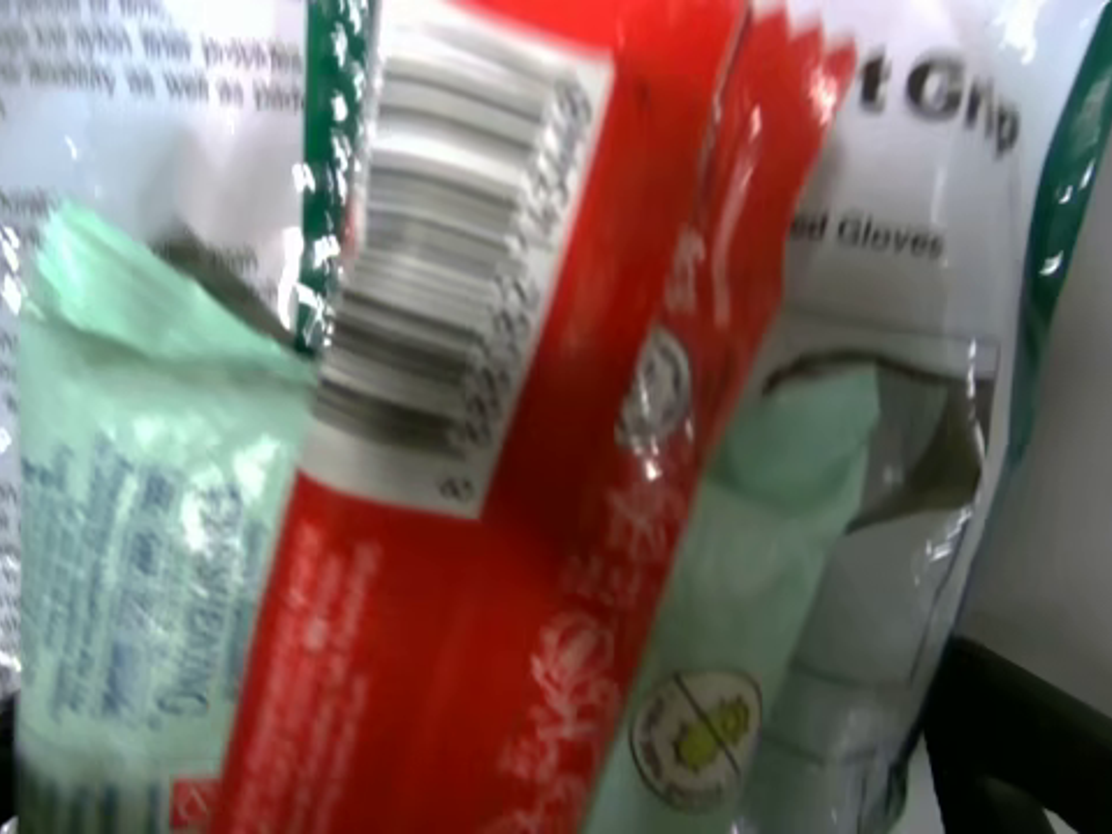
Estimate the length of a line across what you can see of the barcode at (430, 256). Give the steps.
Real size ≈ 1.3 cm
Opposite edges: (360, 242), (555, 281)
Apparent size = √((555 − 360)² + (281 − 242)²) = 199 px
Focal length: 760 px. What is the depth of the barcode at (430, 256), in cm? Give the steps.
Distance from the camera = focal length × real size ÷ apparent size = 760 × 1.3 ÷ 199 = 5.0 cm
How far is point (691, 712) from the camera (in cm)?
6.2
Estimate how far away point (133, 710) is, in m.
0.062
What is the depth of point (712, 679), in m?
0.063
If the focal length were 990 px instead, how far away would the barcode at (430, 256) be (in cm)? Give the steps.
Distance from the camera = focal length × real size ÷ apparent size = 990 × 1.3 ÷ 199 = 6.5 cm
